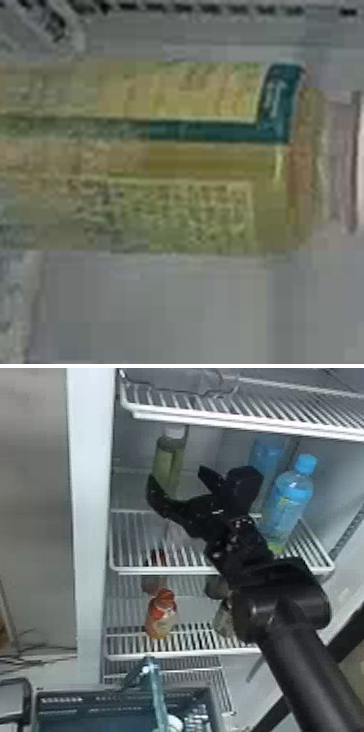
Prompt: Camera-to-point (300, 135) range in cm? Round it. Digits only.
Response: 18

Prompt: What distance separates the bottle at (69, 154) from the camera in cm? Round it. Digits only.
Response: 20

Prompt: In the actual world, the bottle at (69, 154) is how far from point (34, 1) in cm? Round it. Digits only.
Response: 20

Prompt: Give me the range from the camera to point (76, 11). Give it in cm. Round it. Digits only.
Response: 39

Prompt: How far away from the viewer does point (34, 1) sit in cm? Round it. Digits only.
Response: 37

Prompt: Give the 3D distance separating point (76, 11) and point (323, 112). Give it in cm. Round it. Digits only.
Response: 23

